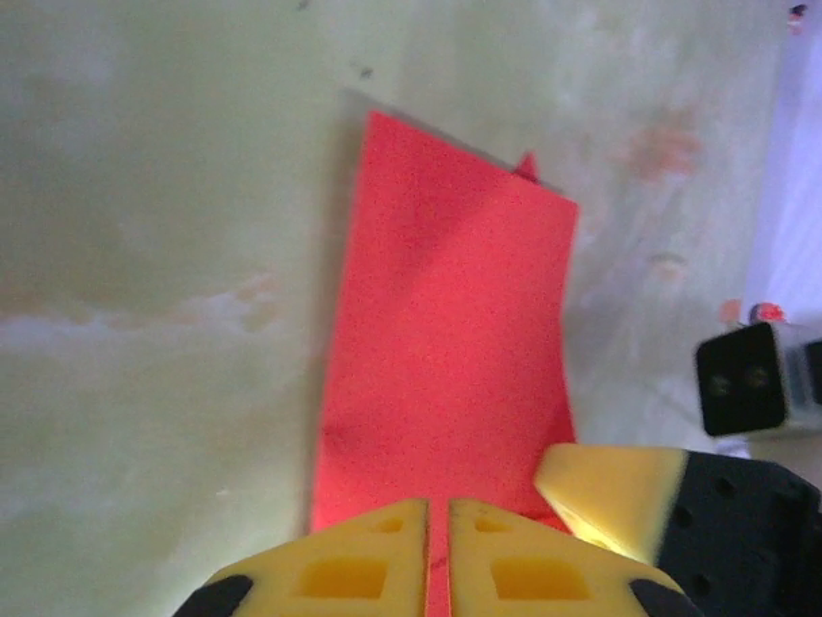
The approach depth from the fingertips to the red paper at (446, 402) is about 4.2 centimeters.
